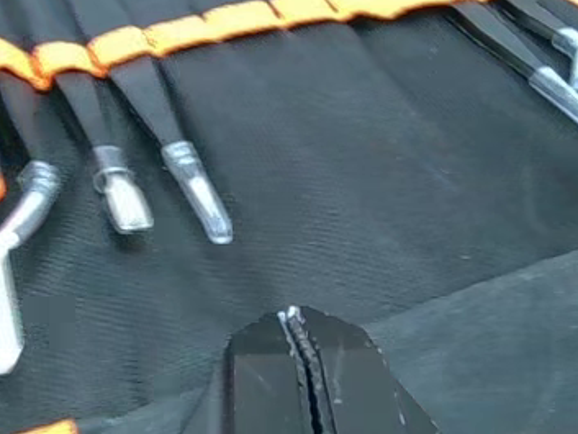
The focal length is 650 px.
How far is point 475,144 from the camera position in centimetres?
14.7

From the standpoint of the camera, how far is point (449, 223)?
13.0cm

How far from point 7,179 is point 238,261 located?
0.05 meters

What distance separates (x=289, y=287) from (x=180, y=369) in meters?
0.03

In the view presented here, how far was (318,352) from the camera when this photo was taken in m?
0.08

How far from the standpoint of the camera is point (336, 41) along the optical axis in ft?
0.54

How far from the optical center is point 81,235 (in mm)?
116

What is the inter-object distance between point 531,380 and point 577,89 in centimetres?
8.2

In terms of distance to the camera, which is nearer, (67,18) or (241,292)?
(241,292)

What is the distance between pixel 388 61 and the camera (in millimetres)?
163

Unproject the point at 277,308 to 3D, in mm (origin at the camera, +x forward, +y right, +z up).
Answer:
(112, -2, -16)

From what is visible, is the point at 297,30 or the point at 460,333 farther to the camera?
the point at 297,30

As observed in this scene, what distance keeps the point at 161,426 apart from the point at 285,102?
0.263 feet

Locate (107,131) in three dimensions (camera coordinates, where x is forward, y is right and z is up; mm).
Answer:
(129, -37, 17)

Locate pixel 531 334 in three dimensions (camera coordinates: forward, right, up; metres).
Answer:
(0.111, 0.041, -0.020)

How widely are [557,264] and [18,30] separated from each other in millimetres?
126

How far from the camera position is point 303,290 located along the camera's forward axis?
11.5cm

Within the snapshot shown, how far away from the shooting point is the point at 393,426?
0.225ft

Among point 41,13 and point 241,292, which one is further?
point 41,13

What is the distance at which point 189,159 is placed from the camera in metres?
0.13

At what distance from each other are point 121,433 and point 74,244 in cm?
4.0
